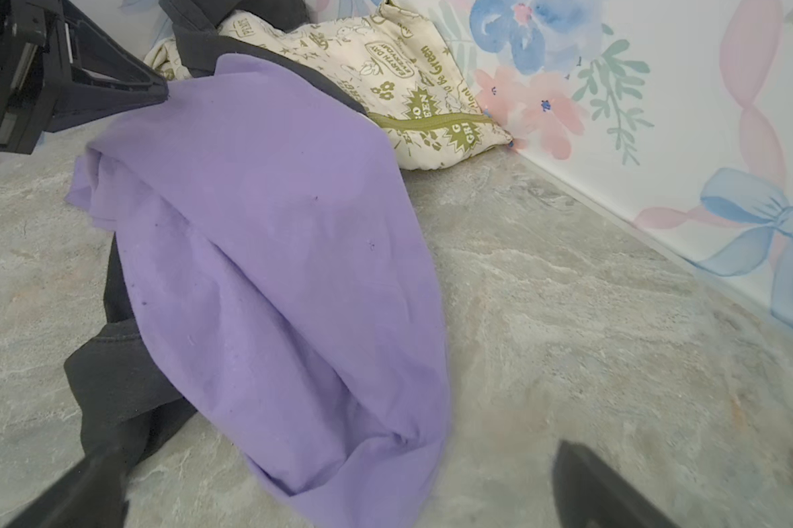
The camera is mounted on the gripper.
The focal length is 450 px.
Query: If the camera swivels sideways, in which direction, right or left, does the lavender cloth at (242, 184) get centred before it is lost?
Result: left
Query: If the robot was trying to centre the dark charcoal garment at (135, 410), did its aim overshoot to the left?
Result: no
